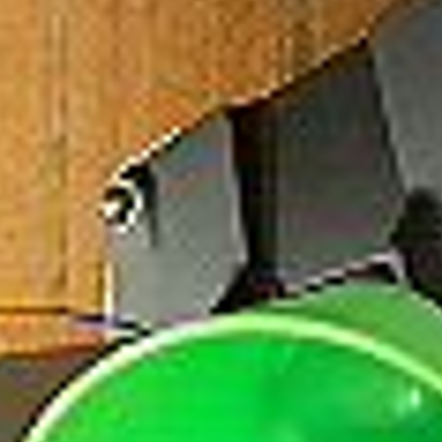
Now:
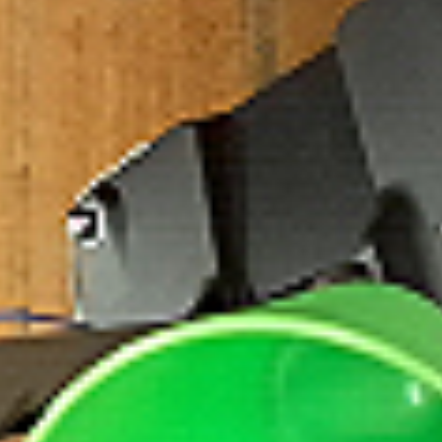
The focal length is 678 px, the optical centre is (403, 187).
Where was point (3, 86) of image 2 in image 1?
[42, 55]
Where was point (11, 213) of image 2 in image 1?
[49, 182]
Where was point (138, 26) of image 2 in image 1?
[175, 2]
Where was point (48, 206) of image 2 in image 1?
[86, 175]
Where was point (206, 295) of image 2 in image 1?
[235, 286]
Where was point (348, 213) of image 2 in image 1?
[376, 213]
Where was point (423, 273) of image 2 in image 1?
out of view
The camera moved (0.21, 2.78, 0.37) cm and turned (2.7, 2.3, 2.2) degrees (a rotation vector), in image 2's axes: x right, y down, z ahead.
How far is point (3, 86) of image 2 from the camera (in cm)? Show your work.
Same point in image 1: (42, 55)
Lens distortion: small
With the camera's turn undone = (42, 55) rotated by (-2.7, -2.3, -2.2) degrees = (5, 100)
Parallax in y = 100 − 86 = 14 px
Pixels from centre = 100 − 187 = -87 px
Depth = (focal length × move down − pixels from centre × move ahead) / parallax = (678 × 2.78 − (-87) × 0.37) / 14 = (1884.84 − (-32.19)) / 14 = 1917.03 / 14 = 136.9 cm
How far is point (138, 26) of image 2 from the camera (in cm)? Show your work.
Same point in image 1: (175, 2)
Lens distortion: small
With the camera's turn undone = (175, 2) rotated by (-2.7, -2.3, -2.2) degrees = (141, 43)
Parallax in y = 43 − 26 = 17 px
Pixels from centre = 43 − 187 = -144 px
Depth = (focal length × move down − pixels from centre × move ahead) / parallax = (678 × 2.78 − (-144) × 0.37) / 17 = (1884.84 − (-53.28)) / 17 = 1938.12 / 17 = 114.0 cm
